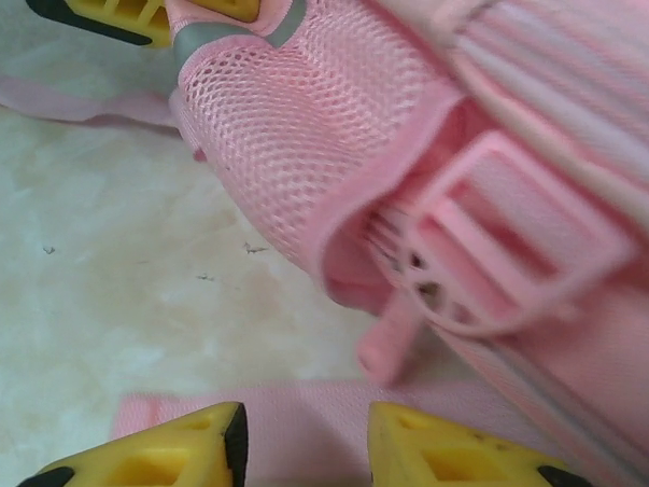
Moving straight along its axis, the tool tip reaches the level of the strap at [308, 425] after 2.0 centimetres.
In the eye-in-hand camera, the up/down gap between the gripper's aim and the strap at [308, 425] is 2.2 centimetres down.
